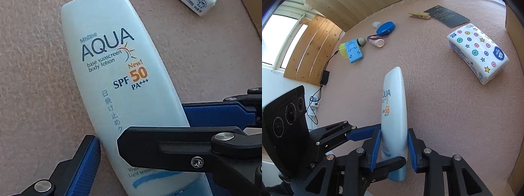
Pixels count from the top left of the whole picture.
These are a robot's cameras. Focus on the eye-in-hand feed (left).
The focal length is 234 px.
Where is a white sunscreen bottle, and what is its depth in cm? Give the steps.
Position in the image: (112, 64)
Endpoints: (94, 132), (176, 93)
Span in pixels = √((176 − 94)² + (132 − 93)²) = 91 px
Real span ≈ 4.6 cm
Depth = focal length × real span / span in pixels = 234 × 4.6 / 91 = 11.8 cm
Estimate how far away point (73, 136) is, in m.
0.13
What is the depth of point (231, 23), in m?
0.23
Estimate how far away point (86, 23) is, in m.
0.12
